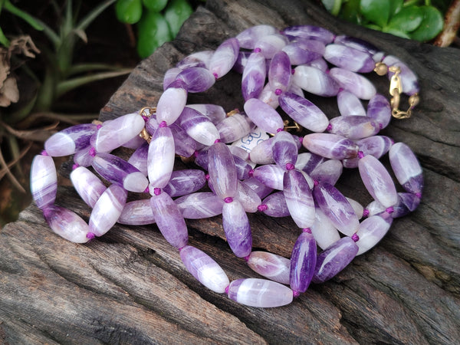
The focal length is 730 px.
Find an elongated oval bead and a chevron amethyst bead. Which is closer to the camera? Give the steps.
Elongated oval bead: pixel (259, 293), depth ≈ 28.2 cm
Chevron amethyst bead: pixel (70, 139), depth ≈ 31.2 cm
Compare the depths: 28.2 < 31.2
Closer: elongated oval bead
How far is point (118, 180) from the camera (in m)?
0.30
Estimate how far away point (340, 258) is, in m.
0.29
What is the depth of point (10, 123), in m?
0.40
